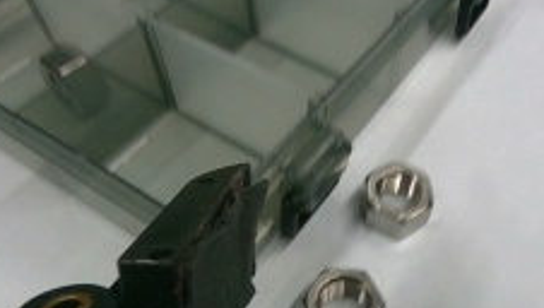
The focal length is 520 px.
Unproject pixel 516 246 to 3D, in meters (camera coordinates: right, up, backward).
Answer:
(0.079, -0.030, -0.158)

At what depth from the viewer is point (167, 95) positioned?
7.62 inches

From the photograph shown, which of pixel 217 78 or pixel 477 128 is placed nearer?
pixel 217 78

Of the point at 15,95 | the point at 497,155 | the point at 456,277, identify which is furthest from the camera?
the point at 15,95

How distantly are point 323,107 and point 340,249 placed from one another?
0.047m

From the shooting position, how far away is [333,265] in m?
0.159

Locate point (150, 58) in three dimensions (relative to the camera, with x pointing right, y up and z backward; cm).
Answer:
(-3.8, 3.1, -18.2)

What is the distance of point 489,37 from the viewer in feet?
0.718

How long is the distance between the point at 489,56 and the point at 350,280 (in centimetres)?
12.4

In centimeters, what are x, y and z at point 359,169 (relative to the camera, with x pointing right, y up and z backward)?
(3.1, -0.5, -18.0)

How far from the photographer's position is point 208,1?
0.194m

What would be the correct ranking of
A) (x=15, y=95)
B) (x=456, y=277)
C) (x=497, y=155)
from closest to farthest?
1. (x=456, y=277)
2. (x=497, y=155)
3. (x=15, y=95)

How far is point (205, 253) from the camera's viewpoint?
0.252 feet

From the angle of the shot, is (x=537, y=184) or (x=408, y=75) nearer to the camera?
(x=537, y=184)

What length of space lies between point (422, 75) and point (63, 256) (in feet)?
0.469

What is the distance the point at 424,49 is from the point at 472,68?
2.2 cm

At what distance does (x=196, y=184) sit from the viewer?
9.6 cm

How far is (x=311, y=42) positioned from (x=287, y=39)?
12mm

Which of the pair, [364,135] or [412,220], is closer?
[412,220]

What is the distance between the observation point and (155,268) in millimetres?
70

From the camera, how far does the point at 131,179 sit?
0.182 m

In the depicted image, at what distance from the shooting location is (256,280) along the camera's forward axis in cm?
15.8

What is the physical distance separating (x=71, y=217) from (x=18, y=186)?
0.075ft
